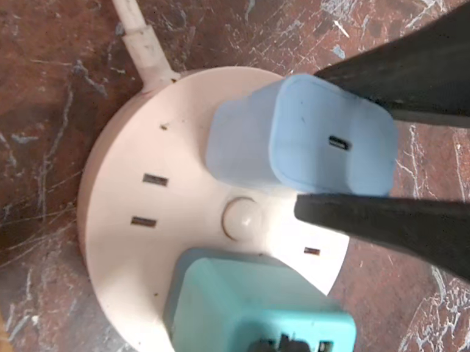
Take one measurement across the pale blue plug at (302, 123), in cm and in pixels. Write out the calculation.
Physical span ≈ 2.7 cm
Edges: (299, 191), (305, 75)
Apparent span = √((305 − 299)² + (191 − 75)²) = 116 px
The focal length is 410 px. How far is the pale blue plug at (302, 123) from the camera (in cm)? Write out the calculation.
Depth = focal length × physical span ÷ apparent span = 410 × 2.7 ÷ 116 = 9.5 cm
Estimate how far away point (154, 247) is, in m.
0.128
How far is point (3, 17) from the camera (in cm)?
13.2
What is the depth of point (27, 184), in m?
0.136
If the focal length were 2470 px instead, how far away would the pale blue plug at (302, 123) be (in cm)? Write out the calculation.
Depth = focal length × physical span ÷ apparent span = 2470 × 2.7 ÷ 116 = 57.5 cm
